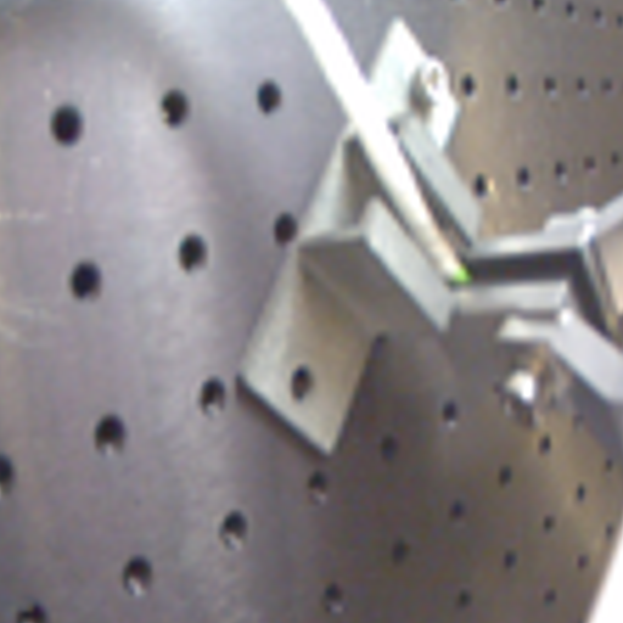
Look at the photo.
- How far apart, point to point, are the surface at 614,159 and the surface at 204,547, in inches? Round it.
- approx 9 inches
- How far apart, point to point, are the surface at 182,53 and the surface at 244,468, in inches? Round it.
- approx 3 inches
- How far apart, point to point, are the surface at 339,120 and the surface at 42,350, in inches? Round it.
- approx 3 inches
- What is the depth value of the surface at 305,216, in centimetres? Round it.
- It's about 14 centimetres away.
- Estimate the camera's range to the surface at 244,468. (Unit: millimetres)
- Somewhere near 137 millimetres.
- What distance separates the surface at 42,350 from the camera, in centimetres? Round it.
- Looks like 11 centimetres.
